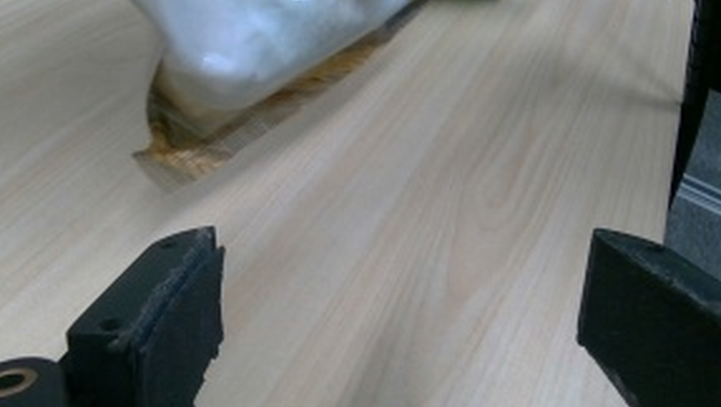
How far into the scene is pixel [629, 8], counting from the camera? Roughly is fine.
The z-distance from the camera to pixel [629, 8] is 366 millimetres.
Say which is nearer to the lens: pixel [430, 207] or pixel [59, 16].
Between pixel [430, 207] and pixel [59, 16], the one more in the foreground is pixel [430, 207].
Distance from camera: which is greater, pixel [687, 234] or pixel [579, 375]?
As for pixel [687, 234] and pixel [579, 375], the farther away is pixel [687, 234].
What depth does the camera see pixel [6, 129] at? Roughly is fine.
Pixel [6, 129] appears at a camera distance of 203 millimetres.
